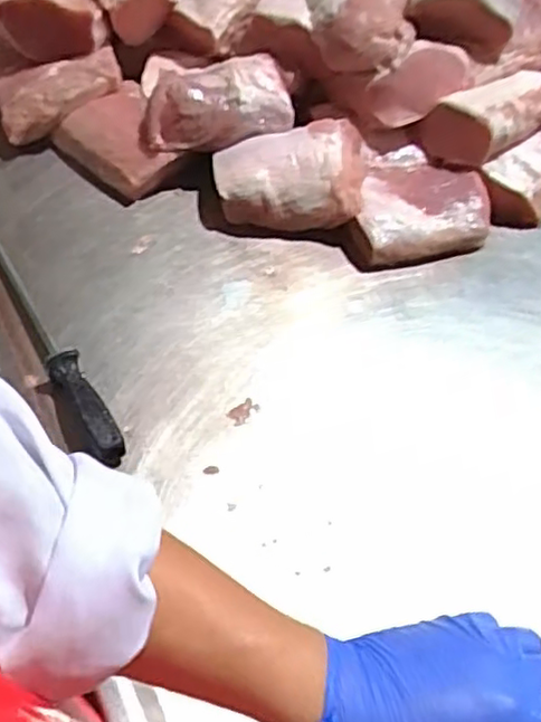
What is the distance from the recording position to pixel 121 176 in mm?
873

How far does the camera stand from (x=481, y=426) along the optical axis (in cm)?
75.2

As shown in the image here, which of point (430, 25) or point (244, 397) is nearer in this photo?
point (244, 397)

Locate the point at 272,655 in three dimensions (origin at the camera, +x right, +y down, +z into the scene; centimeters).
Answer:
(0.1, 13.8, 34.6)

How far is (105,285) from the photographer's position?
32.07 inches

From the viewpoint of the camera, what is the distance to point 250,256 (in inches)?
33.84

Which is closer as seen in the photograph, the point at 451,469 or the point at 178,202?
the point at 451,469

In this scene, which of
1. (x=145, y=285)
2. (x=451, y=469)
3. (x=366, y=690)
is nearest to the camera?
(x=366, y=690)

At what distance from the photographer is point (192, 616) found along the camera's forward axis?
34.5cm

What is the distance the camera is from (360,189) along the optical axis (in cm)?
87.0

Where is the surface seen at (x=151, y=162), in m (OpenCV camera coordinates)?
(-0.138, -0.228, 0.874)

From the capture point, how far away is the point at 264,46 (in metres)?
0.95

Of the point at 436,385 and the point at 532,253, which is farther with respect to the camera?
the point at 532,253

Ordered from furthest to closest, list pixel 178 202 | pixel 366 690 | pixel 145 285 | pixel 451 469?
pixel 178 202, pixel 145 285, pixel 451 469, pixel 366 690

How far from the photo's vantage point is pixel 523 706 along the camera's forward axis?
13.67 inches

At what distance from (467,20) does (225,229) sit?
1.203 ft

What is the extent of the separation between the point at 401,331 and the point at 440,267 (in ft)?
0.35

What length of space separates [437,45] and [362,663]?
0.76 meters

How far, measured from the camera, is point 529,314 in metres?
0.84

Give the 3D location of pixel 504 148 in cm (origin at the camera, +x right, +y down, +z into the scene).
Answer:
(26.4, -24.1, 89.2)

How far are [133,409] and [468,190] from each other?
45.2 centimetres

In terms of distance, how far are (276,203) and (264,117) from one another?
102 mm

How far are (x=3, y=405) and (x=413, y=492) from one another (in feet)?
1.48
